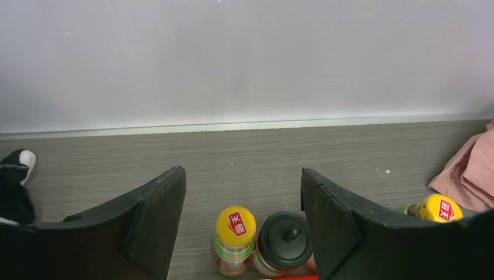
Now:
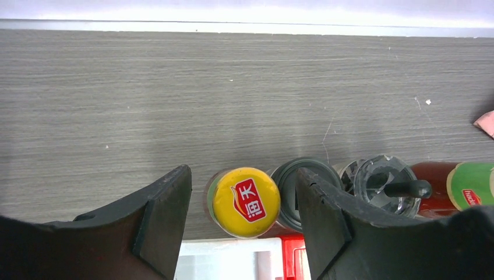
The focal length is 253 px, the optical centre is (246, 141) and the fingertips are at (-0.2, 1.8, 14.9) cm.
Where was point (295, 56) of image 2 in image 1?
[278, 143]
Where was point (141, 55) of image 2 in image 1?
[165, 149]
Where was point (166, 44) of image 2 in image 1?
[183, 140]
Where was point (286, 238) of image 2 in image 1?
[276, 278]
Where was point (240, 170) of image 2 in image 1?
[231, 208]
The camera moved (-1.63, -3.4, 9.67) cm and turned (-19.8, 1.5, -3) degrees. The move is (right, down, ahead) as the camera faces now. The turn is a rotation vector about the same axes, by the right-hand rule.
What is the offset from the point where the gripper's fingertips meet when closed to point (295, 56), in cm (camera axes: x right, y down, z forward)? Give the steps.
Same point in image 1: (278, 143)
Lens distortion: small
Without the rotation = (278, 143) rotated by (19.8, -1.5, 3) degrees = (275, 54)
Disparity in x = 275 - 295 = -20 px
Pixels from centre = 275 - 246 = 29 px
Depth = (focal length × move right - pixels from centre × move ahead) / disparity = (253 × (-1.63) - 29 × 9.67) / (-20) = (-412.39 - 280.43) / (-20) = -692.82 / (-20) = 34.6 cm
Right of the camera = (x - centre x) × depth / focal length = (295 - 246) × 34.6 / 253 = 6.7 cm
Down from the camera = (y - centre y) × depth / focal length = (56 - 141) × 34.6 / 253 = -11.6 cm
From the fingertips = (right, down, depth) - fingertips = (6.7, -11.6, 34.6) - (-0.2, 1.8, 14.9) = (6.9, -13.4, 19.7) cm
Would the fingertips close on that exact spot? no
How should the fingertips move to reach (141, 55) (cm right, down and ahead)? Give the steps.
Same point in image 1: (165, 149)
Lens distortion: small
Without the rotation = (165, 149) rotated by (19.8, -1.5, 3) degrees = (155, 54)
Disparity in x = 155 - 141 = 14 px
Pixels from centre = 155 - 246 = -91 px
Depth = (focal length × move right - pixels from centre × move ahead) / disparity = (253 × (-1.63) - (-91) × 9.67) / 14 = (-412.39 - (-879.97)) / 14 = 467.58 / 14 = 33.4 cm
Right of the camera = (x - centre x) × depth / focal length = (141 - 246) × 33.4 / 253 = -13.9 cm
Down from the camera = (y - centre y) × depth / focal length = (55 - 141) × 33.4 / 253 = -11.4 cm
From the fingertips = (right, down, depth) - fingertips = (-13.9, -11.4, 33.4) - (-0.2, 1.8, 14.9) = (-13.7, -13.2, 18.5) cm
Would the fingertips close on that exact spot? no
